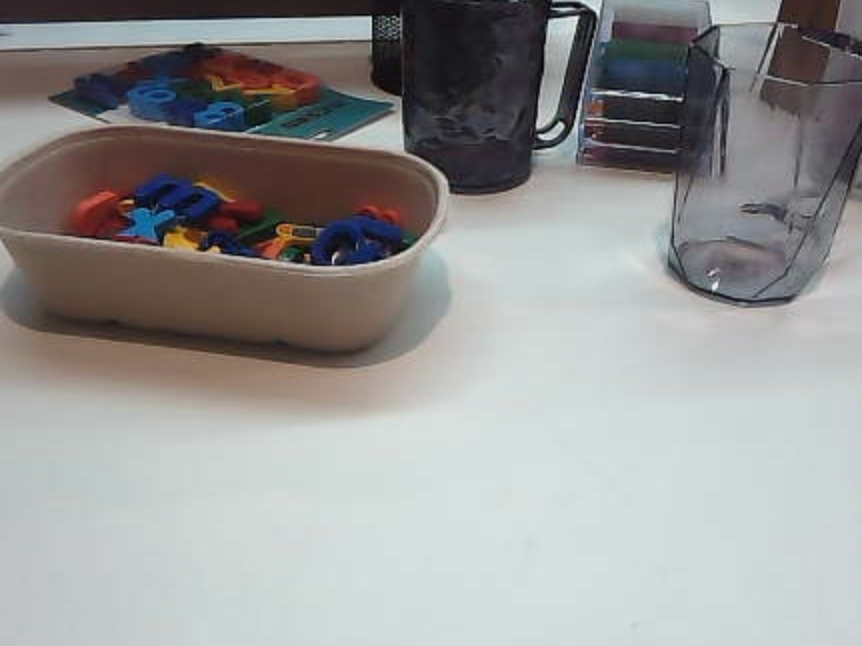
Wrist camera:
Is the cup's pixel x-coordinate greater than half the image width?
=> yes
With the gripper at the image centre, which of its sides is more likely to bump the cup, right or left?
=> right
